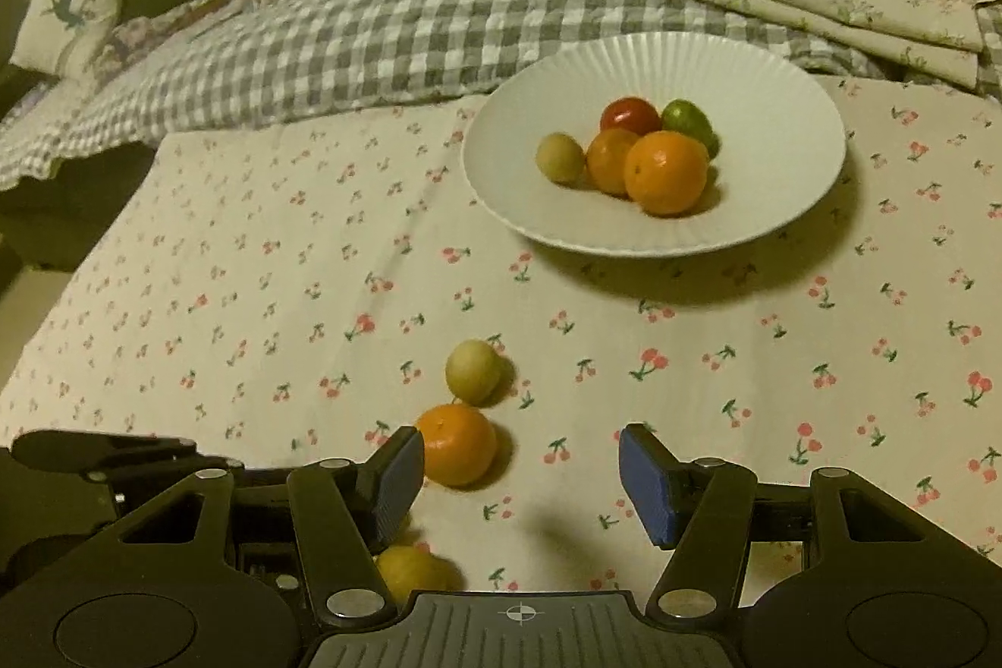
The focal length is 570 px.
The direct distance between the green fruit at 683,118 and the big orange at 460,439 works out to 8.2 in.
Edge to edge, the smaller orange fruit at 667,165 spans 1.6 in.
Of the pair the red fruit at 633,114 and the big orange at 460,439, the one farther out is the red fruit.
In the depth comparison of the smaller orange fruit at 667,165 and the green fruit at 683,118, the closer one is the smaller orange fruit.
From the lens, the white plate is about 11.2 in away.
